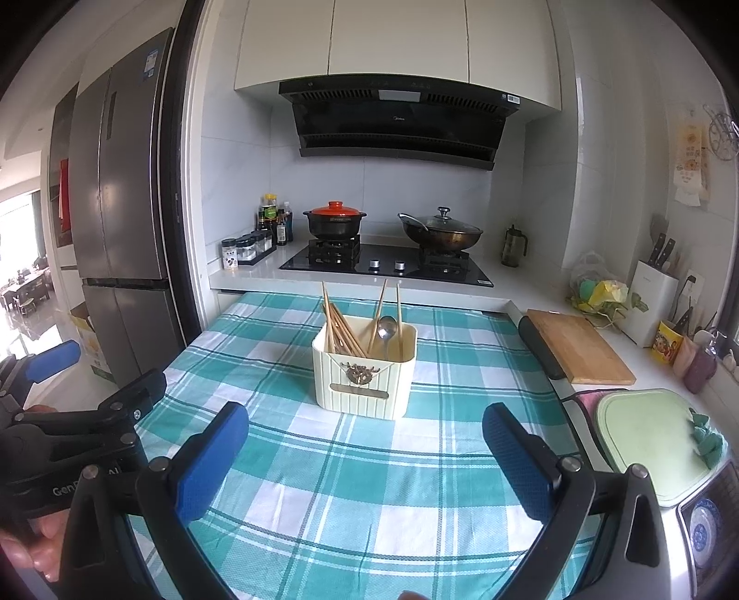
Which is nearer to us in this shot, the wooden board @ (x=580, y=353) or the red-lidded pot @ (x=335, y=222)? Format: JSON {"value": "wooden board"}
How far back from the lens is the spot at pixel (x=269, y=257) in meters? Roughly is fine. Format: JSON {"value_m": 1.10}
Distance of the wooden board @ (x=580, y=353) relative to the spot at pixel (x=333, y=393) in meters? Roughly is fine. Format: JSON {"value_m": 0.55}
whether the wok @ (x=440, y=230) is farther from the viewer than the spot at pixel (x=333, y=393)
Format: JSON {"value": true}
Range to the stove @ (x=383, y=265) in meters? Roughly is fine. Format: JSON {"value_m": 1.04}
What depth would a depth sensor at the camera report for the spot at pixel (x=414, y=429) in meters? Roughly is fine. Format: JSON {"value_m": 0.45}
